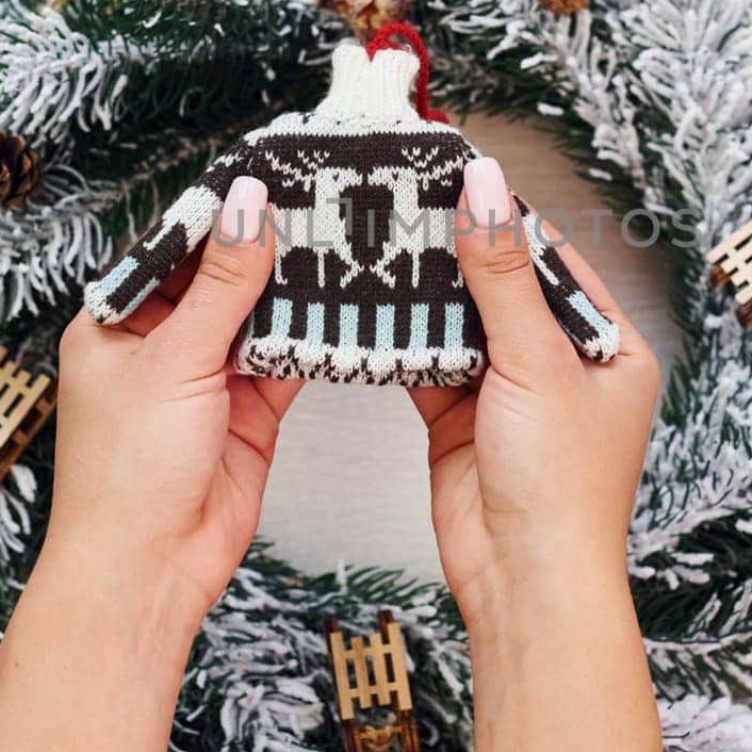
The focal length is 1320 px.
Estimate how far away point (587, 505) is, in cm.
39.0
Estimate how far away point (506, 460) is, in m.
0.39
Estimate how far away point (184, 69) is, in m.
0.44
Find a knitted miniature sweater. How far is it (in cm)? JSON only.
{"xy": [353, 243], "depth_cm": 39.1}
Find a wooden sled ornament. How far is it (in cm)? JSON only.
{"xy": [373, 691], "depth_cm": 44.3}
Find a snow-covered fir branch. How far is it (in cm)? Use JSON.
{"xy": [685, 35], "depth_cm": 44.3}
